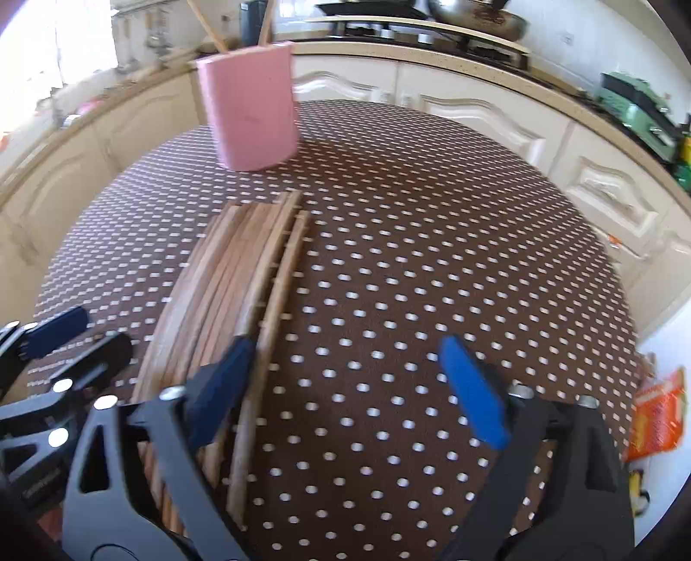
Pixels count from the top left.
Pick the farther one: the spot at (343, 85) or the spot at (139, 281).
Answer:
The spot at (343, 85).
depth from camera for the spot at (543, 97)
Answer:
Roughly 354 millimeters.
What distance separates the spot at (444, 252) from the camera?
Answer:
Roughly 162 millimeters.
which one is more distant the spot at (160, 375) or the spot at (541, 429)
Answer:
The spot at (160, 375).
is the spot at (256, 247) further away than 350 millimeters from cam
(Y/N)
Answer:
N.
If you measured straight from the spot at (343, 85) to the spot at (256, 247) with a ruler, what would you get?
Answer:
Roughly 616 millimeters.
